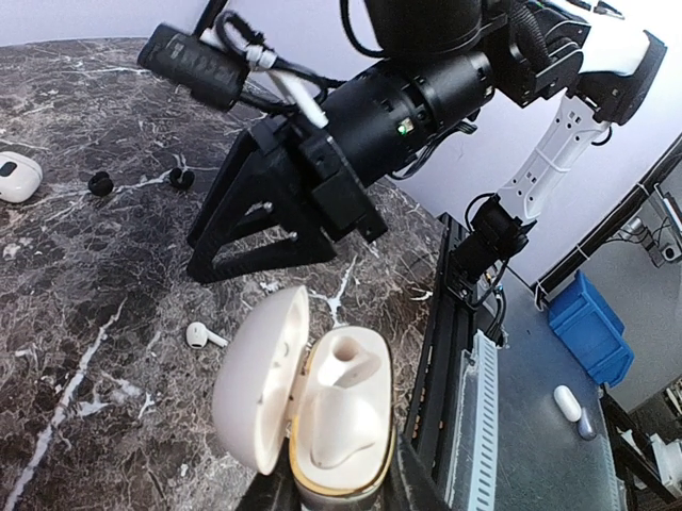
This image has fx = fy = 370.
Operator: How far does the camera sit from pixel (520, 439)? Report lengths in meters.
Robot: 0.365
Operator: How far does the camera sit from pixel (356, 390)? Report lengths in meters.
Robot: 0.078
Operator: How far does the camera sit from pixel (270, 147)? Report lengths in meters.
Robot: 0.164
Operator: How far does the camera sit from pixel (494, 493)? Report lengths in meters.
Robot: 0.285
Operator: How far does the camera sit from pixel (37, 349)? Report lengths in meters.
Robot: 0.168
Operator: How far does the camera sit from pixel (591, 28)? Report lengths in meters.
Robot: 0.186
